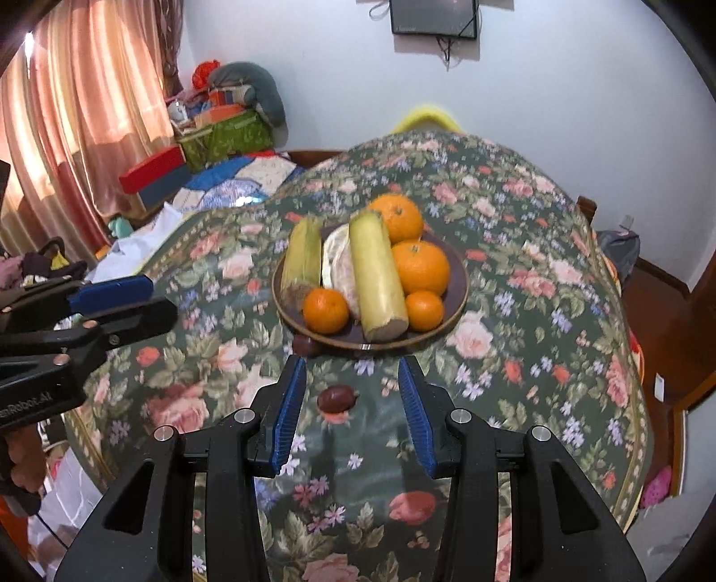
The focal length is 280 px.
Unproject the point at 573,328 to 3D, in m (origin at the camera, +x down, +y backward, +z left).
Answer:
(0.033, -0.219, -0.235)

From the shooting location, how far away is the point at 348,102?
1225 millimetres

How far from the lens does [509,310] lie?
23.4 cm

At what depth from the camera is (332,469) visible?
0.155 metres

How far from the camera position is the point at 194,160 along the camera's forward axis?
1316 mm

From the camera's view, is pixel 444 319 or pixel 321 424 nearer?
pixel 321 424

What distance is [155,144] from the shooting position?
115.3cm

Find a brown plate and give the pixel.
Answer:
[461, 287]

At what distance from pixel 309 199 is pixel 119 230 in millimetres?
1479

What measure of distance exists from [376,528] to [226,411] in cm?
13.5

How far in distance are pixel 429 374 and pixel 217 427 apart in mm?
165

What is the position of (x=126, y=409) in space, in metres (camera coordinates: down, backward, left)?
(0.100, -0.172, 0.200)

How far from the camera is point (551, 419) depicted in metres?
0.168

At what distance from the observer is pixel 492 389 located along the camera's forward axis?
0.605 ft

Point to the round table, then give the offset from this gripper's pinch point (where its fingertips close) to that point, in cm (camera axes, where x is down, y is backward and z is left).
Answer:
(560, 291), offset (-4.3, -12.1, -23.9)

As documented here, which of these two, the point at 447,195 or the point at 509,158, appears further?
the point at 509,158

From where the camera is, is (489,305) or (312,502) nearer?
(312,502)

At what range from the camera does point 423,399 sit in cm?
8.6

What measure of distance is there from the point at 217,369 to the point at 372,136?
4.871 ft
